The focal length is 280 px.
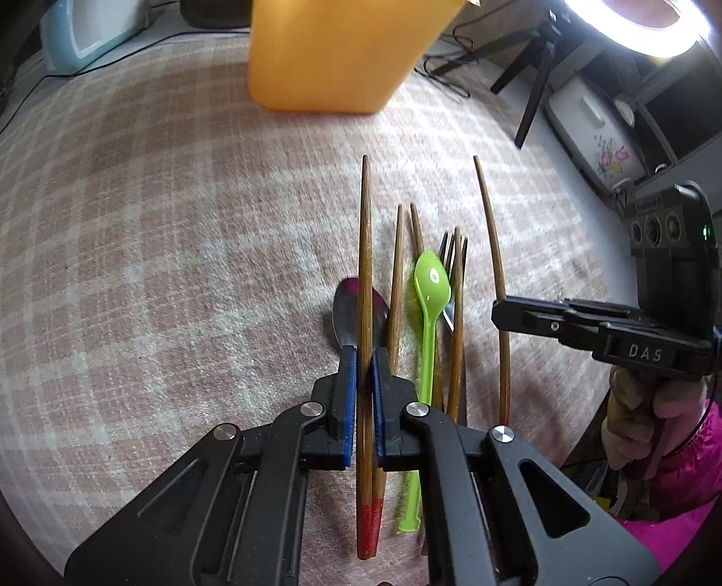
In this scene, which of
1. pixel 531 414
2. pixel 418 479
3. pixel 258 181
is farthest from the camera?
pixel 531 414

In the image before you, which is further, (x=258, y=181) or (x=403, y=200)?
(x=403, y=200)

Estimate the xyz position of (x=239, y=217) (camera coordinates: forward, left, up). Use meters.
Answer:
(0.141, 0.068, 0.038)

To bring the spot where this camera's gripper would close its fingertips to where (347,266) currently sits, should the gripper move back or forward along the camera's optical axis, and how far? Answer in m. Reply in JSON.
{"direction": "forward", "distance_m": 0.025}

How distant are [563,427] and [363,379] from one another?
0.737 ft

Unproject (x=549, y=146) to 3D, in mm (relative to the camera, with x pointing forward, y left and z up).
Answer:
(357, -325, 241)

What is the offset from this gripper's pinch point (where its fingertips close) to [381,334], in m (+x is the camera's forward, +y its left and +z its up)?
(0.014, -0.011, 0.009)

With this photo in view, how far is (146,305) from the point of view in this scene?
10.9 centimetres

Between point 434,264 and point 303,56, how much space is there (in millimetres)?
153

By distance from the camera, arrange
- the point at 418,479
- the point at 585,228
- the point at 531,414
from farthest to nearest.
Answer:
the point at 585,228 → the point at 531,414 → the point at 418,479

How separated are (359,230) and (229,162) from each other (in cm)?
9.3

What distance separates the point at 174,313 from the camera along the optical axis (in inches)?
4.50

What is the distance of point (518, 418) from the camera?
0.557 ft

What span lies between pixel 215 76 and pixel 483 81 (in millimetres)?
404

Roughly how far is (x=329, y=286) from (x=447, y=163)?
0.512 feet

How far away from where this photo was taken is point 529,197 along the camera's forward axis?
257mm

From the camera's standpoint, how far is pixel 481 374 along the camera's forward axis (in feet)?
0.55

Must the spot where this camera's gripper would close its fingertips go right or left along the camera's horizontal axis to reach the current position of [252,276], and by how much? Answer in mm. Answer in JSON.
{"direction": "left", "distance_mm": 56}

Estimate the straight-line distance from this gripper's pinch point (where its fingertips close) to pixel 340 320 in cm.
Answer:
2.2

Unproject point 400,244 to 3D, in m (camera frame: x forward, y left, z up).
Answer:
(0.168, -0.024, 0.025)

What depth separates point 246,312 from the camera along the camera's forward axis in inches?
5.07

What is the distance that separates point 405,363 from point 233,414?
95 mm

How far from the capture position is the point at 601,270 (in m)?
0.29

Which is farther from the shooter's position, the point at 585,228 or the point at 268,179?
the point at 585,228

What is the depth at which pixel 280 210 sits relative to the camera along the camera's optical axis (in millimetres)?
150

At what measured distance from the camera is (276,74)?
13.5cm

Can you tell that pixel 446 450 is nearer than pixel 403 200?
Yes
